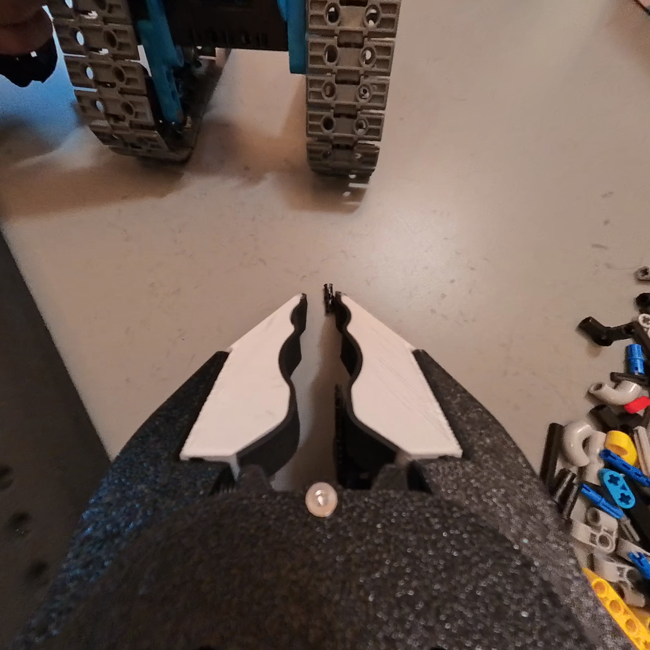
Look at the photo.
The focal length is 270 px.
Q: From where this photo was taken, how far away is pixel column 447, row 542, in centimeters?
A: 4.6 centimeters
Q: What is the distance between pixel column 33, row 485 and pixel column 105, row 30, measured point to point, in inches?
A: 7.9 inches
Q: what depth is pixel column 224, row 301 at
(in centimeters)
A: 15.6 centimeters
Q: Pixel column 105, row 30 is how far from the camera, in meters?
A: 0.120 meters
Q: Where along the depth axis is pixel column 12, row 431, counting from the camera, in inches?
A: 4.8 inches
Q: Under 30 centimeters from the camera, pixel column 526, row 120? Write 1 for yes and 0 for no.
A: 1
